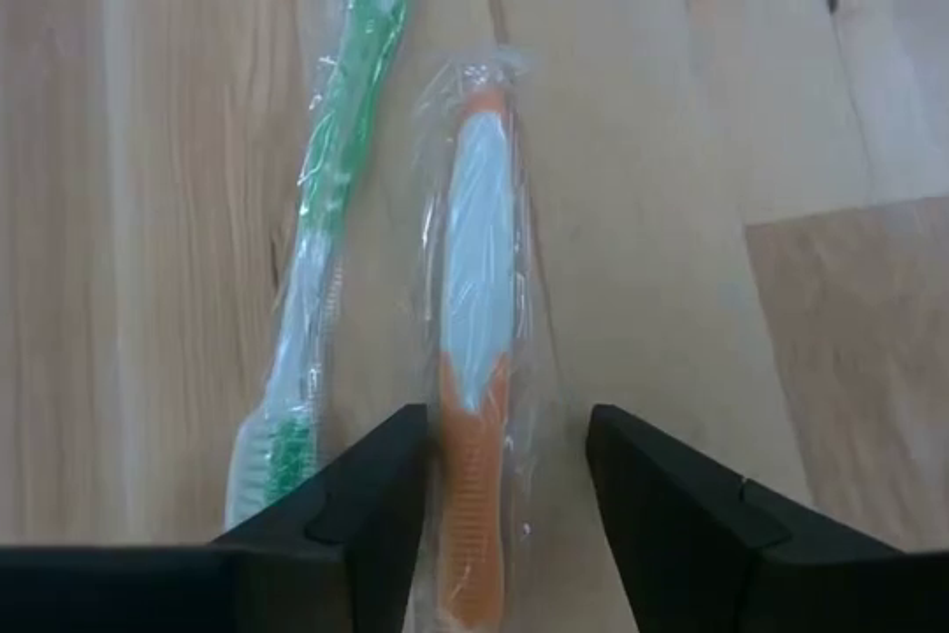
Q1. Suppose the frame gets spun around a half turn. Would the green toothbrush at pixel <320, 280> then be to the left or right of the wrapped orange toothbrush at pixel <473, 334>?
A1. Right.

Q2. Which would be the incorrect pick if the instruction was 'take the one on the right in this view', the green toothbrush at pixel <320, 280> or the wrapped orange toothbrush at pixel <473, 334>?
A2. The green toothbrush.

